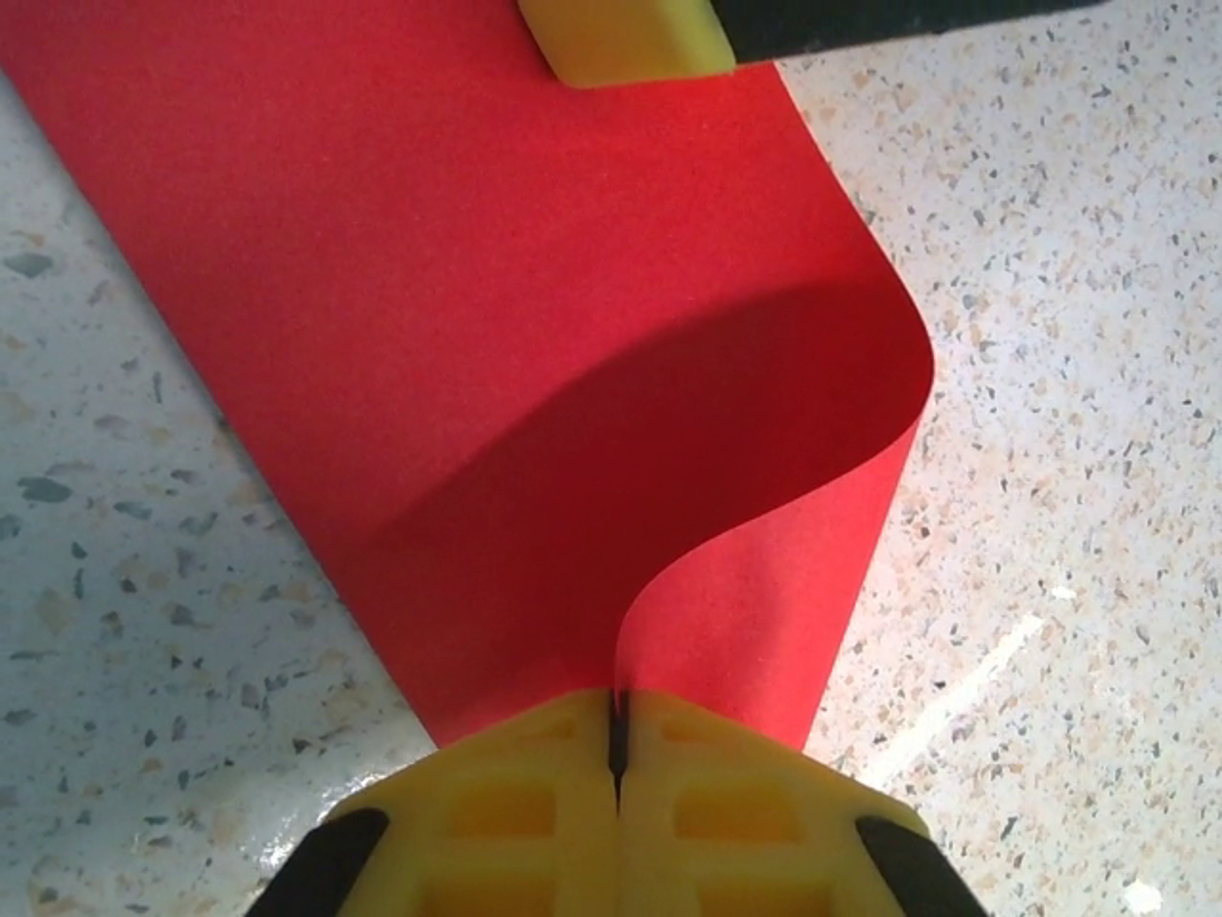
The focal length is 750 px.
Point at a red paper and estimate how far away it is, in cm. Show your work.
Location: (562, 358)
Endpoints: (258, 462), (798, 116)
Apparent size = √((798 - 258)² + (462 - 116)²) = 641 px
Physical size ≈ 9.7 cm
Distance = focal length × physical size / apparent size = 750 × 9.7 / 641 = 11.3 cm
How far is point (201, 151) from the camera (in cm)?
8.9
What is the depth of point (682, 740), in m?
0.08
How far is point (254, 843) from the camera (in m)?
0.10
